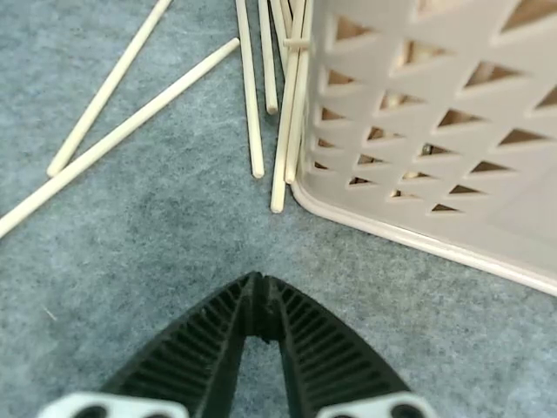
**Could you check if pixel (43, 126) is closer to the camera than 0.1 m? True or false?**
False.

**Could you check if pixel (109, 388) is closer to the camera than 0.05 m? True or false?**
False.

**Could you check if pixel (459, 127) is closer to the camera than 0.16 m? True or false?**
True.

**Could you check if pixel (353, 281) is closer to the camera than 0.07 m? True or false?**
False.

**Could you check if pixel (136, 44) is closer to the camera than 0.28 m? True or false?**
True.

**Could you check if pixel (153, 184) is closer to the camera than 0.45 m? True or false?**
True.

